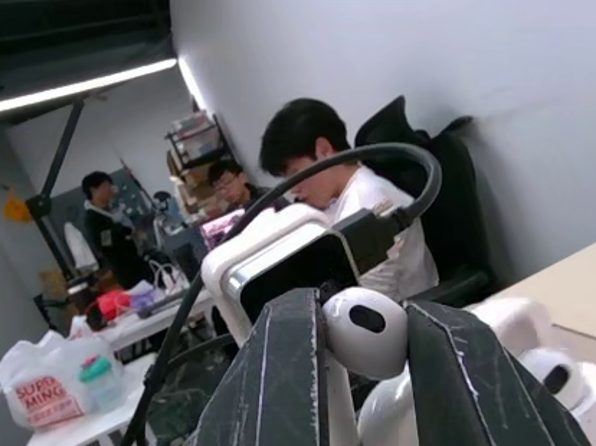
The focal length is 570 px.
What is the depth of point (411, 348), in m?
0.096
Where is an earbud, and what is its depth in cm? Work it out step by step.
Position in the image: (366, 324)
Endpoints: (364, 288), (364, 374)
Apparent size = 374 - 288 = 86 px
Real size ≈ 1.6 cm
Distance = focal length × real size / apparent size = 570 × 1.6 / 86 = 10.6 cm
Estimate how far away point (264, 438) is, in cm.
6.1
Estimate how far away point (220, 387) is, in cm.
7.1
